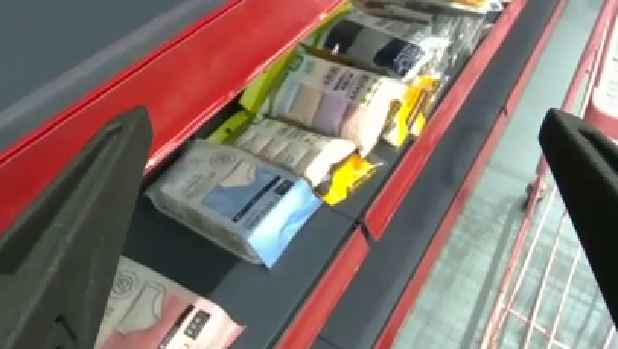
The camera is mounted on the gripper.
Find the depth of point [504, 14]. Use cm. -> 105 centimetres
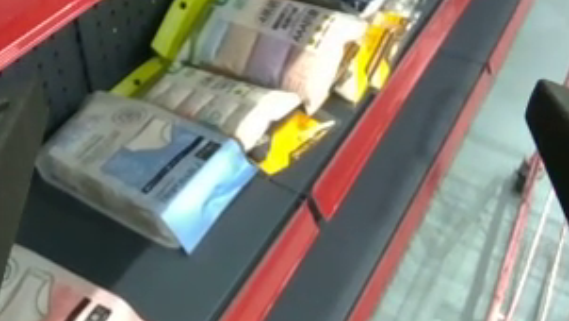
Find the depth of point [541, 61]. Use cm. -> 161 centimetres
